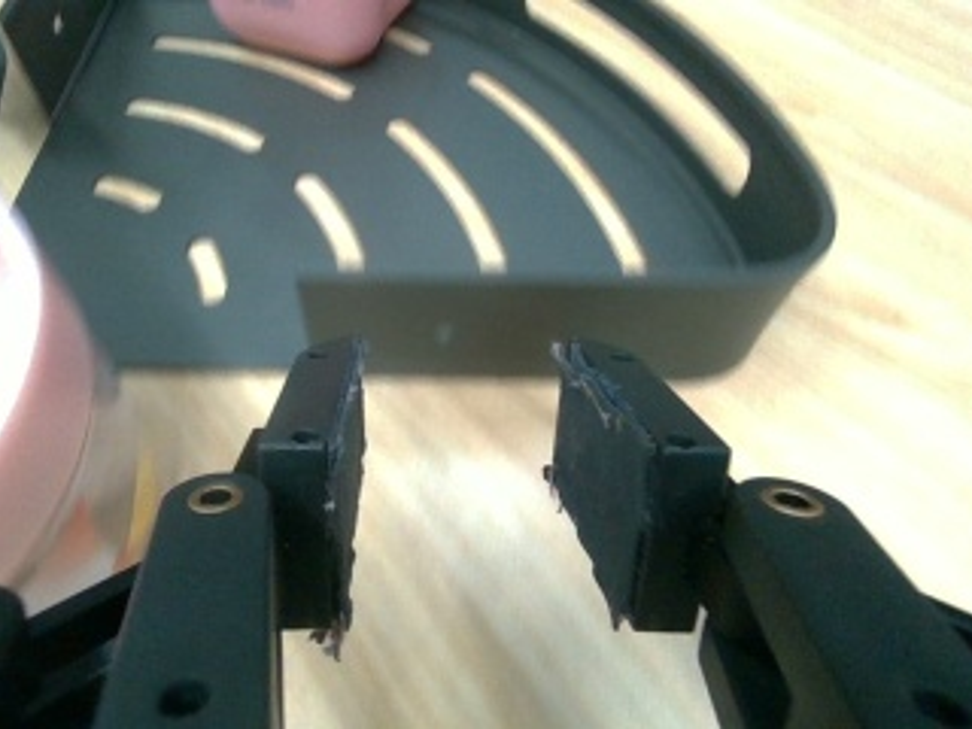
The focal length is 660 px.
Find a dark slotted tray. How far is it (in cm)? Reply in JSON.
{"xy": [396, 132], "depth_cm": 22.3}
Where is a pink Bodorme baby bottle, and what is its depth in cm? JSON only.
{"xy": [329, 31], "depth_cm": 22.3}
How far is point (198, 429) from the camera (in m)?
0.164
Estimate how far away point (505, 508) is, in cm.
15.2
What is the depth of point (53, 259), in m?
0.192
